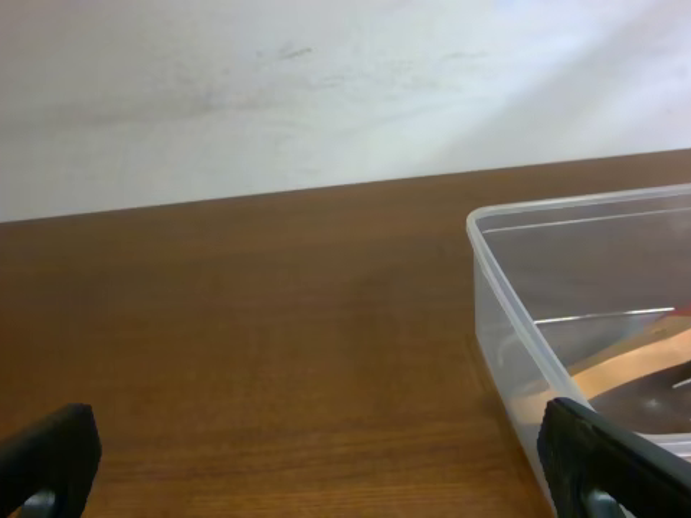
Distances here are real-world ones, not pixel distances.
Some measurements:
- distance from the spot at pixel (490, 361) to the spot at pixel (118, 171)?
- 51.2cm
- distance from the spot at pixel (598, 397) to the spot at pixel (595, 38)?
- 43.4cm
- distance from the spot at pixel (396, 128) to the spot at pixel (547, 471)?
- 53.1cm
